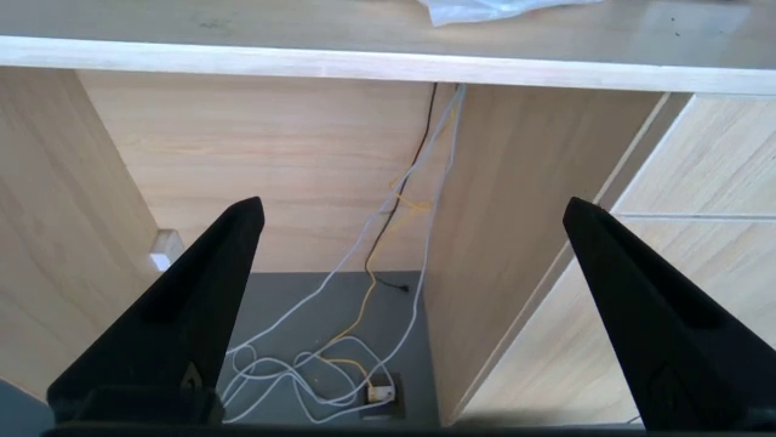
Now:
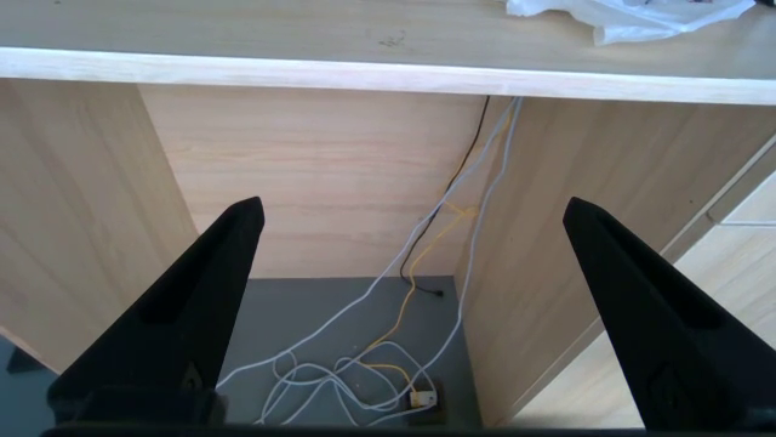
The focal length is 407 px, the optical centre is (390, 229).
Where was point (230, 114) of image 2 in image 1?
[176, 106]
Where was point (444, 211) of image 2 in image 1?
[399, 206]
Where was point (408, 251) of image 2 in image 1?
[371, 246]
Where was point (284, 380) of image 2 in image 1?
[242, 374]
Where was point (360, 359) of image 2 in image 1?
[320, 354]
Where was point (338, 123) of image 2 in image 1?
[286, 115]
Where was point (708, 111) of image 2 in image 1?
[599, 98]
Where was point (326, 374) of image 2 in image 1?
[285, 368]
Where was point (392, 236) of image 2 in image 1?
[353, 230]
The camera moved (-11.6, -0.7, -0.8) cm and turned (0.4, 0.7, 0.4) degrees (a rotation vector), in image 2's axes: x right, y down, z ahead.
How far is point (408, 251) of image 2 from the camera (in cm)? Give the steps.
Same point in image 1: (371, 246)
Lens distortion: small
With the camera's turn undone = (371, 246) rotated by (-0.4, -0.7, -0.4) degrees = (366, 249)
Parallax in x = 366 - 408 = -42 px
Pixels from centre = 366 - 390 = -24 px
Depth = (focal length · move right - pixels from centre · move ahead) / parallax = (407 · (-11.6) - (-24) · (-0.8)) / (-42) = (-4721.2 - 19.2) / (-42) = -4740.4 / (-42) = 112.9 cm
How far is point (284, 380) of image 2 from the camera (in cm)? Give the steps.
Same point in image 1: (242, 374)
Lens distortion: small
With the camera's turn undone = (242, 374) rotated by (-0.4, -0.7, -0.4) degrees = (237, 379)
Parallax in x = 237 - 284 = -47 px
Pixels from centre = 237 - 390 = -153 px
Depth = (focal length · move right - pixels from centre · move ahead) / parallax = (407 · (-11.6) - (-153) · (-0.8)) / (-47) = (-4721.2 - 122.4) / (-47) = -4843.6 / (-47) = 103.1 cm
